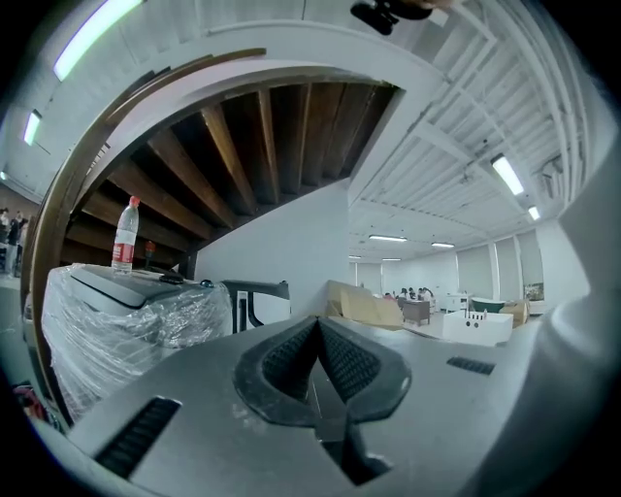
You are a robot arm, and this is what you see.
what depth is the spot at pixel 380,220 at
I need it in centimetres. Roughly is fine. Write numbers in words.
=> two hundred eighty-eight centimetres
Which one is closer to the lens, the spot at pixel 274,313 or the spot at pixel 277,222, in this image?
=> the spot at pixel 274,313
From where the camera stands, is the spot at pixel 312,178 or the spot at pixel 189,182 closer?
=> the spot at pixel 189,182
Checking: how far is the spot at pixel 296,288 from my camera right now, in centimetres? Roughly is fine. Write numbers in words.
=> one hundred forty-three centimetres
Tell me the distance from the viewpoint to the spot at pixel 259,209. I need it in centimetres. Roughly is fine. Write numbers in words.
=> one hundred forty-five centimetres
Could you tell me how far apart the spot at pixel 312,178 and the spot at pixel 277,222 really are, in centimetres? Roughly is fine. Write numbers in words.
=> fifty-nine centimetres
distance the spot at pixel 380,220 and the spot at pixel 259,209
I need it in centimetres. Roughly is fine. Write numbers in words.
=> two hundred forty-five centimetres
I'd like to know the distance between the spot at pixel 274,313 and the spot at pixel 189,182. I need it in centimetres. Roughly is fine. Write numbers in words.
=> ninety-seven centimetres
